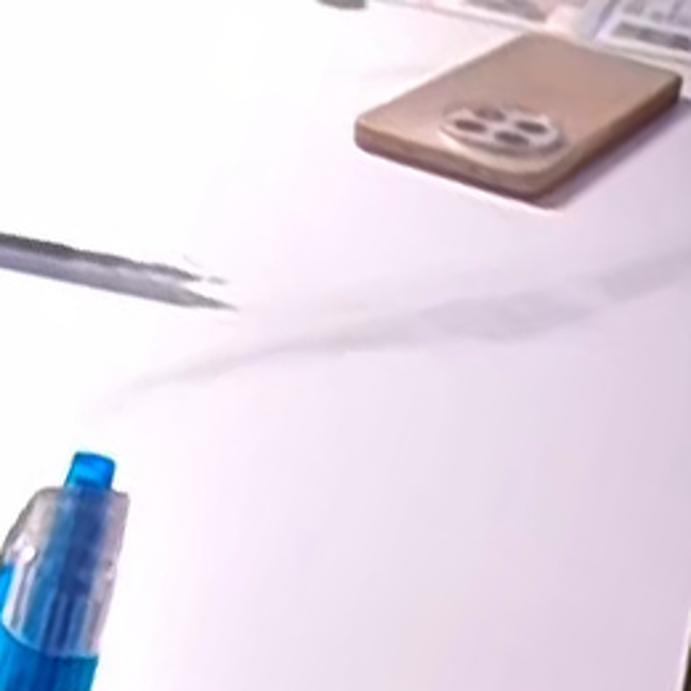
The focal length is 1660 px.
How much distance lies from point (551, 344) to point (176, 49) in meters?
0.362

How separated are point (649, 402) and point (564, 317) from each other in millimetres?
39

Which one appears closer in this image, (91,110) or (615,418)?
(615,418)

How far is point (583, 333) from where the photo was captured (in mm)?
518

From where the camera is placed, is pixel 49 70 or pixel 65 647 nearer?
pixel 65 647

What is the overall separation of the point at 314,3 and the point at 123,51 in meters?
0.104

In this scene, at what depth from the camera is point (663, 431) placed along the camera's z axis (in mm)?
526

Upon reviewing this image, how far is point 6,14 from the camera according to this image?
0.819 metres

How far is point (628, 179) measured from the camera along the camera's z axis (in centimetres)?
63.6

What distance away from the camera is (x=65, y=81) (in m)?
0.822

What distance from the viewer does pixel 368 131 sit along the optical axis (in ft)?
1.991

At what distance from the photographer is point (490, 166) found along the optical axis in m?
0.601

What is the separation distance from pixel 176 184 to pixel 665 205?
289mm

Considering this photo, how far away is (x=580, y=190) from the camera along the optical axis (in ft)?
2.002

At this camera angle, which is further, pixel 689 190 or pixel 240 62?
pixel 240 62

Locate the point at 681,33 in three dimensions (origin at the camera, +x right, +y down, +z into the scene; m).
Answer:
(0.155, -0.144, 0.777)

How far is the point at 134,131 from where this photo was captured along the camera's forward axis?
0.825 metres

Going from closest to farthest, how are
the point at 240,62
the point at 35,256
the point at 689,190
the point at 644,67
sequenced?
the point at 35,256
the point at 689,190
the point at 644,67
the point at 240,62

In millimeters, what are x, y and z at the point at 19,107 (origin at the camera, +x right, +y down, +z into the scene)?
(-164, -120, 834)

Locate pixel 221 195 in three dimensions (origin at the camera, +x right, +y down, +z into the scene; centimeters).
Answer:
(-6.2, -7.5, 83.1)

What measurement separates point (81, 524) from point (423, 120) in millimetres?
439

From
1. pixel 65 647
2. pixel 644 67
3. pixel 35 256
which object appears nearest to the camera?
pixel 65 647

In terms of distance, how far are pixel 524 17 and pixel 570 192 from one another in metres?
0.211
